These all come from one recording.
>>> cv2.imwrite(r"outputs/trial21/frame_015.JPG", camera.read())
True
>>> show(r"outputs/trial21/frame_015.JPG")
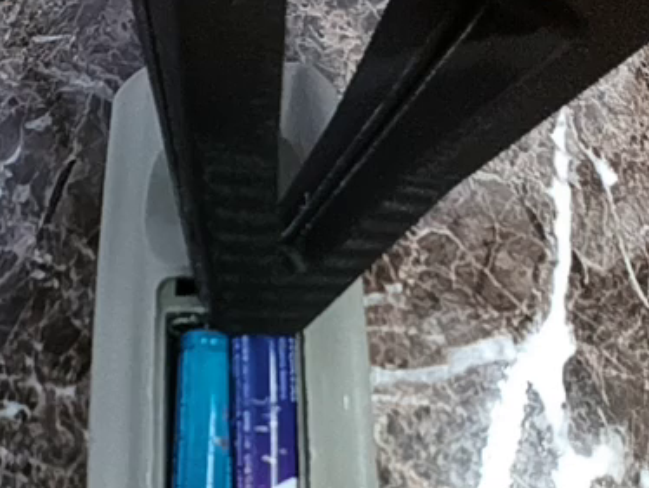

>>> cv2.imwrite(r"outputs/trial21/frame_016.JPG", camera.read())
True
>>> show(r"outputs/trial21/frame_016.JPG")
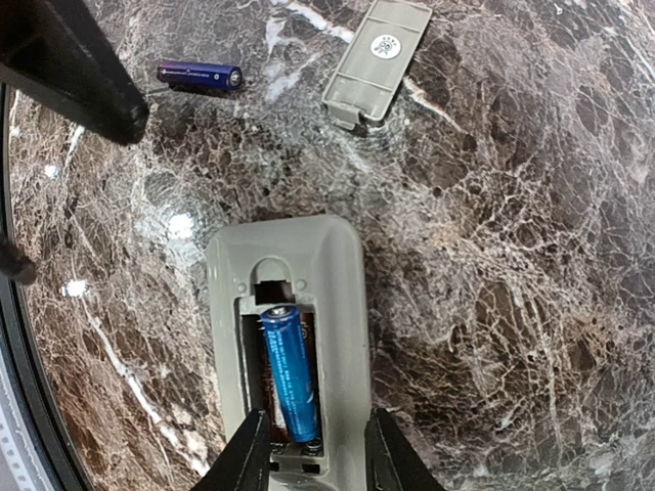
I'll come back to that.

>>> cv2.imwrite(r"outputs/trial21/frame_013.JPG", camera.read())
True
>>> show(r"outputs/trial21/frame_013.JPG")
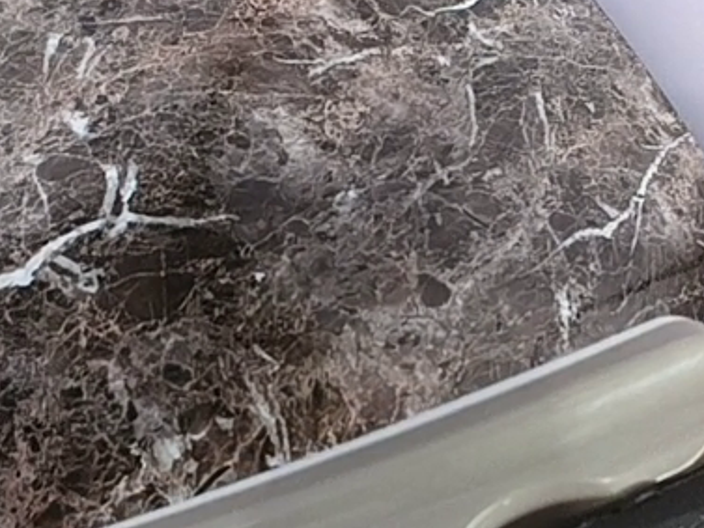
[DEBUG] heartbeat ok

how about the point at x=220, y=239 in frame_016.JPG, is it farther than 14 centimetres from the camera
No
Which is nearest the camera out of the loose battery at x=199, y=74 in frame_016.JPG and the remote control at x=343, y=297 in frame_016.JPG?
The remote control
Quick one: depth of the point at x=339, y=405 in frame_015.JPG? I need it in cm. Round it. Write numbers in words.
Nine centimetres
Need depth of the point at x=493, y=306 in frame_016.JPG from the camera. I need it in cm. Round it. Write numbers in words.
Ten centimetres
